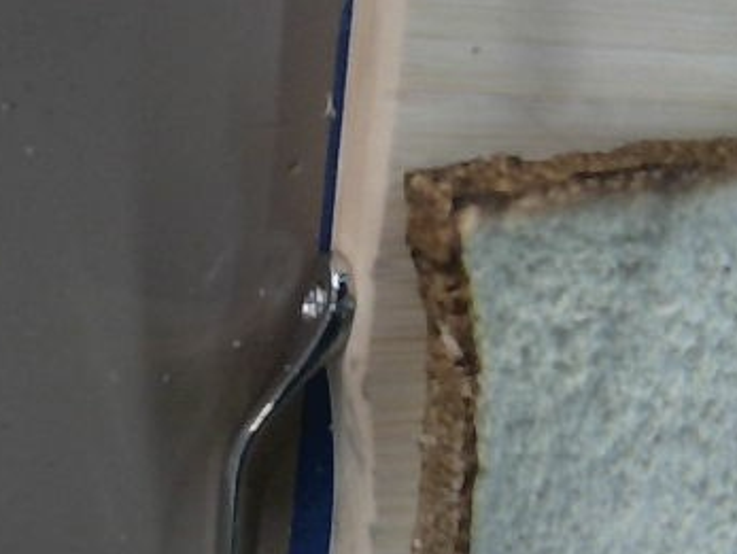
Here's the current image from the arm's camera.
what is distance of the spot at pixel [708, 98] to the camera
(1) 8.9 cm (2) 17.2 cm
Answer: 2
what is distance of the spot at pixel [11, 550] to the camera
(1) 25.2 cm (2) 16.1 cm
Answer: 2
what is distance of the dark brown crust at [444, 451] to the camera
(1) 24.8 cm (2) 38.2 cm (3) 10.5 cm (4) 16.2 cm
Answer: 4
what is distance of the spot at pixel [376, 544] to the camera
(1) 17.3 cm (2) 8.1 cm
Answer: 1
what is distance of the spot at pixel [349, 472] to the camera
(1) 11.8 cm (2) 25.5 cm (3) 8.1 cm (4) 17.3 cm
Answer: 4
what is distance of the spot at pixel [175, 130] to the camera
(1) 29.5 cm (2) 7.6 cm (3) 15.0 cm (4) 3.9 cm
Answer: 3
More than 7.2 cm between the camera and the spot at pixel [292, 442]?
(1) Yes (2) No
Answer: 1
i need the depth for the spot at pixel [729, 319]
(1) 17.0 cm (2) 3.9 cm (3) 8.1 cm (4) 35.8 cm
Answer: 1
